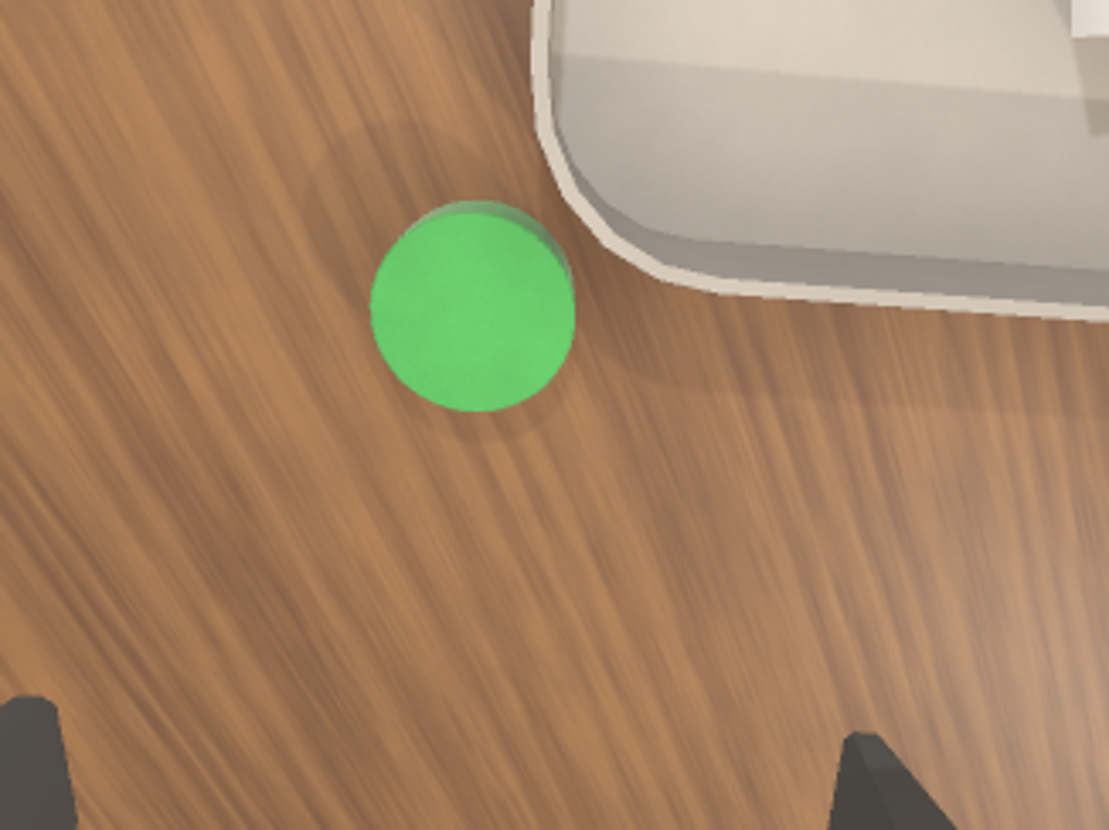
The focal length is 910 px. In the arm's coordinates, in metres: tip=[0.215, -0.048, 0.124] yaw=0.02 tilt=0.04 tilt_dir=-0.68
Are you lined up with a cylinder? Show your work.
Cylinder: pixel (474, 307)
Going straight down, the gripper lands at: (527, 292)
Offset right in the picture ≈ -0.015 m
Offset up in the picture ≈ -0.006 m
Picture right, in the arm's axes = (cos(yaw), sin(yaw)) = (cos(0.02), sin(0.02)) = (1.000, 0.020)
Picture up, in the arm's axes = (-sin(yaw), cos(yaw)) = (-0.020, 1.000)
Move = offset right * picture right + offset up * picture up = -0.015 * (1.000, 0.020) + (-0.006) * (-0.020, 1.000) = (-0.015, -0.006) m
Target = tip + move = (0.215, -0.048) + (-0.015, -0.006) = (0.200, -0.054) m
Length of the move = sqrt((-0.015)^2 + (-0.006)^2) = 0.016 m
Lined up (within 0.02 m)? 0.016 < 0.02, so yes
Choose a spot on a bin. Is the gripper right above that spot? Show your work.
Bin: pixel (940, 86)
Going straight down, the gripper lands at: (527, 292)
Offset right in the picture ≈ 0.116 m
Offset up in the picture ≈ 0.060 m
Picture right, in the arm's axes = (cos(yaw), sin(yaw)) = (cos(0.02), sin(0.02)) = (1.000, 0.020)
Picture up, in the arm's axes = (-sin(yaw), cos(yaw)) = (-0.020, 1.000)
Move = offset right * picture right + offset up * picture up = 0.116 * (1.000, 0.020) + 0.060 * (-0.020, 1.000) = (0.115, 0.062) m
Target = tip + move = (0.215, -0.048) + (0.115, 0.062) = (0.330, 0.014) m
Length of the move = sqrt(0.115^2 + 0.062^2) = 0.131 m
Lined up (within 0.02 m)? 0.131 >= 0.02, so no
